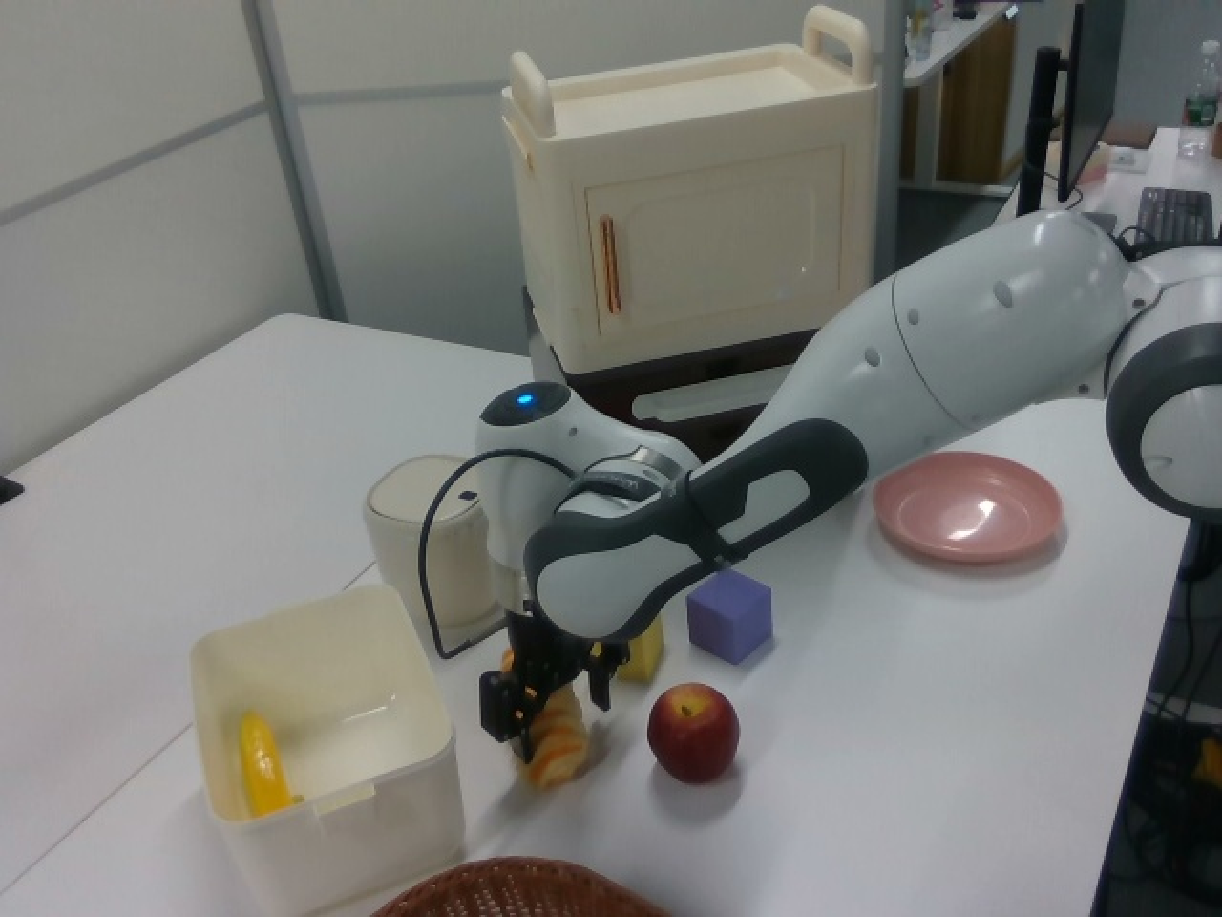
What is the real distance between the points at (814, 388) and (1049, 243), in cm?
15.3
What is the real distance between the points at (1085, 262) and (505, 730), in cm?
59.3
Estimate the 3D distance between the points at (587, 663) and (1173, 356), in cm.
56.9
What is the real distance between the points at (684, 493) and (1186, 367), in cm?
29.0
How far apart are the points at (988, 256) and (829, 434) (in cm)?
13.4
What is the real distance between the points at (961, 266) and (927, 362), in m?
0.057
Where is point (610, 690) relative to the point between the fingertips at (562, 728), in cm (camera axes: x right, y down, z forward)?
4.3, -3.2, 1.3
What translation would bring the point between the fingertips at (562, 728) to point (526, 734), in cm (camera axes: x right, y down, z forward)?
-2.9, -0.7, -5.1
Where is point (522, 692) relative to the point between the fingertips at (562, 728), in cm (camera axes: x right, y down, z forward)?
-3.3, -4.2, -4.6
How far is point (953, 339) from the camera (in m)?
0.662
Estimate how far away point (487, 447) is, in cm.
85.2
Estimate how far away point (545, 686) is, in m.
0.983
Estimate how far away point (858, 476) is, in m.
0.700
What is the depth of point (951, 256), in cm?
67.7
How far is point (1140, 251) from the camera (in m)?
0.709
